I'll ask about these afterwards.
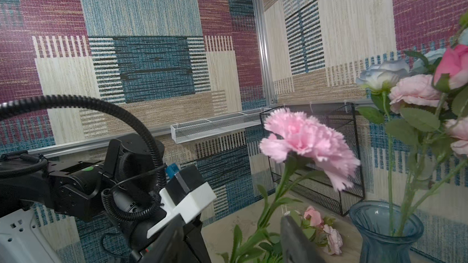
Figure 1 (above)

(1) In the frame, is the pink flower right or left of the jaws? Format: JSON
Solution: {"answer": "right"}
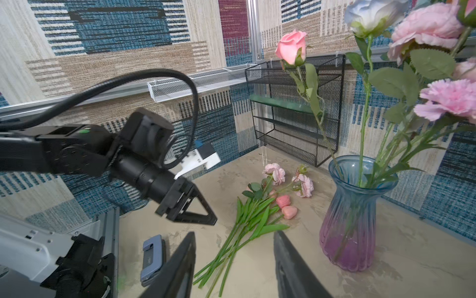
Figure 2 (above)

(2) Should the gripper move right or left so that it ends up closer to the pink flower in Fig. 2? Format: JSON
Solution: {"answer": "right"}
